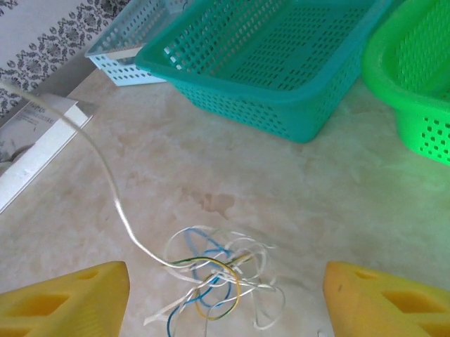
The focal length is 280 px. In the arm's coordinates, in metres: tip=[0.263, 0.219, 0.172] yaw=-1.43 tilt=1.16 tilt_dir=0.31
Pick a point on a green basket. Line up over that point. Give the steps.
Green basket: at (406, 54)
Spot straight below the gripper: below the image
Gap right in the image ≈ 0.140 m
Gap up in the image ≈ 0.202 m
Image right, in the arm's axes = (cos(yaw), sin(yaw)) = (cos(-1.43), sin(-1.43)) = (0.140, -0.990)
Image up, in the arm's axes = (-sin(yaw), cos(yaw)) = (0.990, 0.140)
Move = gap right * image right + gap up * image up = 0.140 * (0.140, -0.990) + 0.202 * (0.990, 0.140) = (0.220, -0.110) m
New position = tip + move = (0.263, 0.219) + (0.220, -0.110) = (0.483, 0.109) m
Distance to move = sqrt(0.220^2 + (-0.110)^2) = 0.246 m
Lined up before moving (within 0.02 m)? 0.246 >= 0.02, so no
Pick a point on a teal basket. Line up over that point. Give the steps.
Teal basket: at (269, 64)
Spot straight below the gripper: below the image
Gap right in the image ≈ 0.017 m
Gap up in the image ≈ 0.352 m
Image right, in the arm's axes = (cos(yaw), sin(yaw)) = (cos(-1.43), sin(-1.43)) = (0.140, -0.990)
Image up, in the arm's axes = (-sin(yaw), cos(yaw)) = (0.990, 0.140)
Move = gap right * image right + gap up * image up = 0.017 * (0.140, -0.990) + 0.352 * (0.990, 0.140) = (0.351, 0.032) m
New position = tip + move = (0.263, 0.219) + (0.351, 0.032) = (0.614, 0.251) m
Distance to move = sqrt(0.351^2 + 0.032^2) = 0.352 m
Lined up before moving (within 0.02 m)? 0.352 >= 0.02, so no
